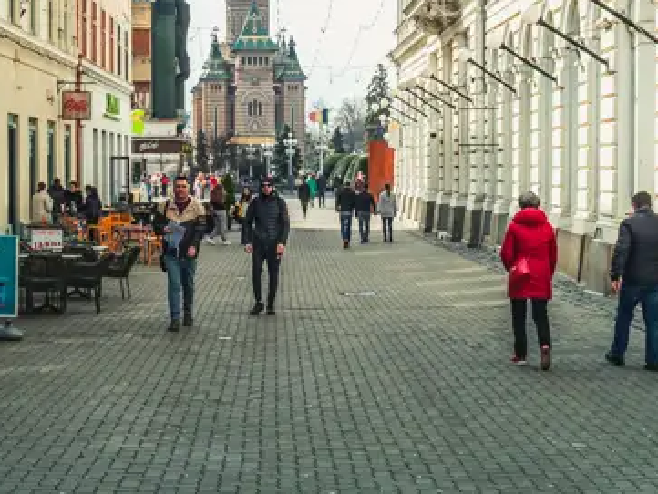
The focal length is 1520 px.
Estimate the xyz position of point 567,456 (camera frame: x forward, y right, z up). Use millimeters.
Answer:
(9638, 1442, -1267)

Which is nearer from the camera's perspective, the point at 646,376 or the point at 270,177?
the point at 646,376

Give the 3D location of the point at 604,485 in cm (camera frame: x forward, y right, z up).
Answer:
(875, 150, -131)

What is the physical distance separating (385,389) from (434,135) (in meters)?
34.0

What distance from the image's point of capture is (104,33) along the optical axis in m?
49.7

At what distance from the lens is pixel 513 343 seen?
600 inches

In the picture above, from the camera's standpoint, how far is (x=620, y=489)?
865 centimetres

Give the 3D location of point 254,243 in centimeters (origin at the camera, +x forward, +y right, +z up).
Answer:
(1940, -96, 5)

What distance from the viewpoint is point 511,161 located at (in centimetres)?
3212

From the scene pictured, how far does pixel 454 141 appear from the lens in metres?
41.9

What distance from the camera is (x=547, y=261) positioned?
1396cm

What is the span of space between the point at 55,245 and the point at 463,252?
15228mm

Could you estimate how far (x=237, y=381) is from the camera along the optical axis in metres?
13.0

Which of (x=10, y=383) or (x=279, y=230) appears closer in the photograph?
(x=10, y=383)

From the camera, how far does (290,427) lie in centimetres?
1070

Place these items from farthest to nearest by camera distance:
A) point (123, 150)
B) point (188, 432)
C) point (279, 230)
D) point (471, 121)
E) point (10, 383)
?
point (123, 150) > point (471, 121) > point (279, 230) > point (10, 383) > point (188, 432)

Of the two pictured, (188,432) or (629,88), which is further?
(629,88)

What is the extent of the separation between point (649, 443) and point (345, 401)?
2615mm

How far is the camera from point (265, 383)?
12.9 m

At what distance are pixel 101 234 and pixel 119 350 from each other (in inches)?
491

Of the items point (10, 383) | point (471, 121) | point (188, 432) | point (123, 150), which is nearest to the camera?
point (188, 432)

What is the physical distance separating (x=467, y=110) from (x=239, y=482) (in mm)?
30788

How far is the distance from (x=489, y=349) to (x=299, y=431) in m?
5.15
